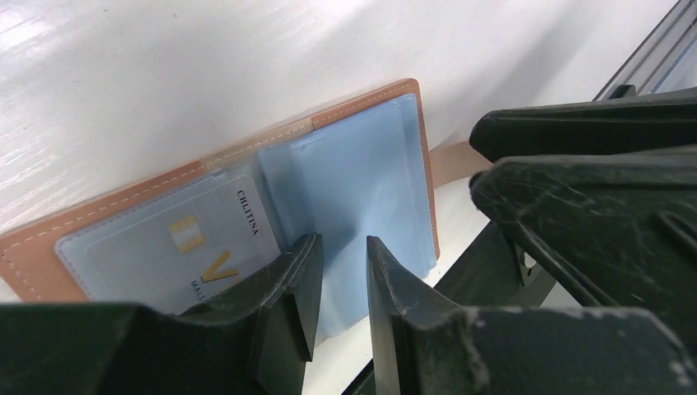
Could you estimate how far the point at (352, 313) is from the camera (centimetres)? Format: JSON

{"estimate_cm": 17.6}

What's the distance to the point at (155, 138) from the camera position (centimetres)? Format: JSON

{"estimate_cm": 11.1}

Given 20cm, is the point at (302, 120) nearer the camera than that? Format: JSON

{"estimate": true}

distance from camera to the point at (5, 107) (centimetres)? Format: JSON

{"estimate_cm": 9.0}

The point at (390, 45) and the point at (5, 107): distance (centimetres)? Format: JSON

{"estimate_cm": 13.1}

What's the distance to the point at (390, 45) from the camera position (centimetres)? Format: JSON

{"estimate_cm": 15.5}

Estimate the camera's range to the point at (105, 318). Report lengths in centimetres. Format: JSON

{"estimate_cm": 3.3}

